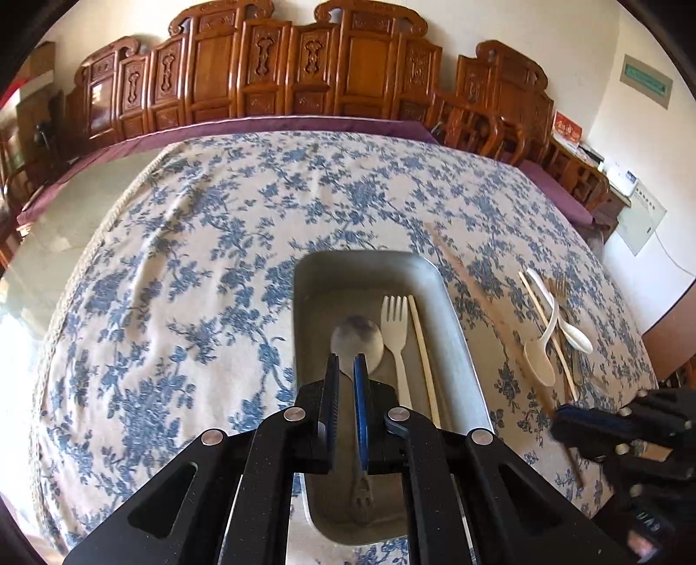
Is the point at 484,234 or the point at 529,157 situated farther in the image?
the point at 529,157

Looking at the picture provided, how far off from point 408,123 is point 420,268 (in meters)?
1.142

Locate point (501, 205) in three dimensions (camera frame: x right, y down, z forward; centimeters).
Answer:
(30.3, -17.7, 44.3)

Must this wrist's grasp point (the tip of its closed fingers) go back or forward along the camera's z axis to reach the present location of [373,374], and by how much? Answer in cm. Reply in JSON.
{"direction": "forward", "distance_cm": 8.2}

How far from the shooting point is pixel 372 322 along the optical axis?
8.66 inches

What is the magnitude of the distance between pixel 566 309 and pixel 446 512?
0.394m

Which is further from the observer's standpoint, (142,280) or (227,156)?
(227,156)

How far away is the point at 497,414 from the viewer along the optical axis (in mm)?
200

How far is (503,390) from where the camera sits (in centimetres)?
21.5

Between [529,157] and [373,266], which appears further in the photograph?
[529,157]

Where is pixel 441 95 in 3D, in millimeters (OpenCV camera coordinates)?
(419, -894, 895)

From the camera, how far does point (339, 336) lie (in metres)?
0.211

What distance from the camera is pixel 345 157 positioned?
1.507ft

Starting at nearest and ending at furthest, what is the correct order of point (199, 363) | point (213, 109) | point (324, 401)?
point (324, 401), point (199, 363), point (213, 109)

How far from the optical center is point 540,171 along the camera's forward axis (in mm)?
1057

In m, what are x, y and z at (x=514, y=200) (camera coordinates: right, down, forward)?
(0.365, -0.208, 0.475)

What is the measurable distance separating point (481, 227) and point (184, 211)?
443mm

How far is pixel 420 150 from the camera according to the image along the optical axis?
0.545 metres

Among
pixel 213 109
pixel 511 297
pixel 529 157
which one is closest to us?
pixel 511 297

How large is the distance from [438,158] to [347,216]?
0.359m

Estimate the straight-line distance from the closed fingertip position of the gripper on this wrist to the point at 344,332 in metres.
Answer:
0.081

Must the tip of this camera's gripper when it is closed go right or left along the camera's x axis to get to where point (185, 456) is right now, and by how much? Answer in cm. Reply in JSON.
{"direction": "left", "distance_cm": 4.6}

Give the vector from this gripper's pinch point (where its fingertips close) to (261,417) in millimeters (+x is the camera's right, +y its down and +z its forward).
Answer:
(-65, 57, 50)

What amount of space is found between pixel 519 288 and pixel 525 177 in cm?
54.9

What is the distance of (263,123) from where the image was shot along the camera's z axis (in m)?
0.882

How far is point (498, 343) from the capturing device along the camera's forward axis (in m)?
0.248

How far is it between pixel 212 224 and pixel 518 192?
642mm
